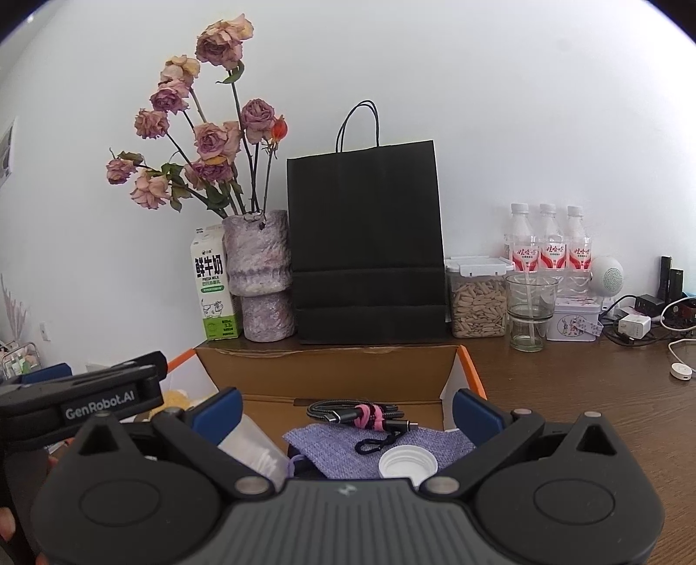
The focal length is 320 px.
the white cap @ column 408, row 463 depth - 21.1 cm.
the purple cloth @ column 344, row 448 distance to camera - 23.8 cm.
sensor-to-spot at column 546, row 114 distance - 46.5 cm.
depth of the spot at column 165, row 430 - 7.2 cm.
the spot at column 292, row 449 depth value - 23.6 cm.
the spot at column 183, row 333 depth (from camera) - 78.3 cm.
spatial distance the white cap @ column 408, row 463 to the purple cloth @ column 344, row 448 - 5.3 cm.
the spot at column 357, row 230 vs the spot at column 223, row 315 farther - The spot at column 223, row 315.
